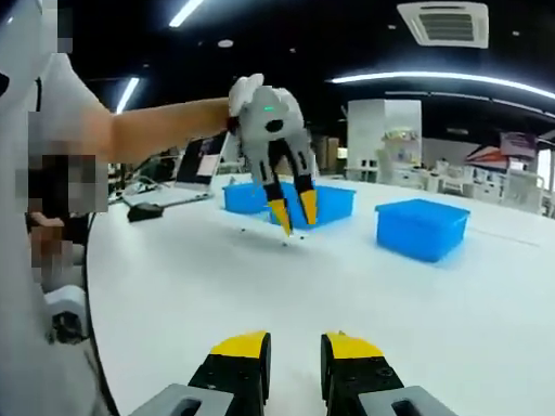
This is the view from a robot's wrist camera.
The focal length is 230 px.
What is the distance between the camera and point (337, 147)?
482.7 cm.

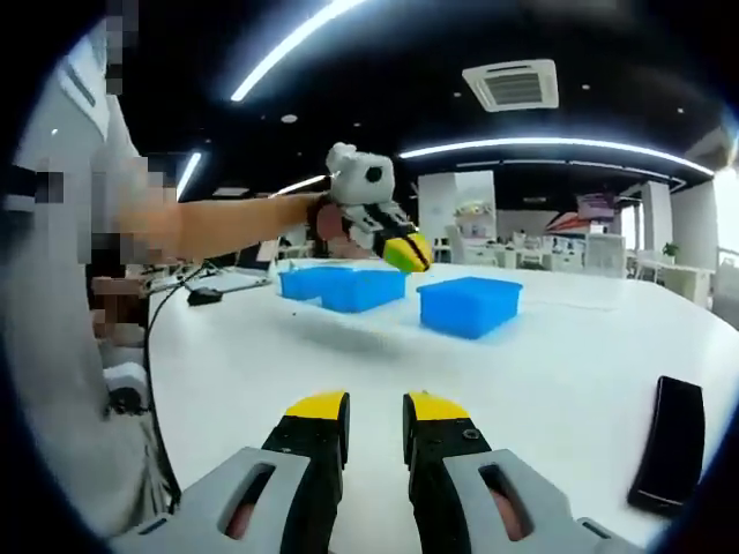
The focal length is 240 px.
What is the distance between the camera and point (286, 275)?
56.4 cm.

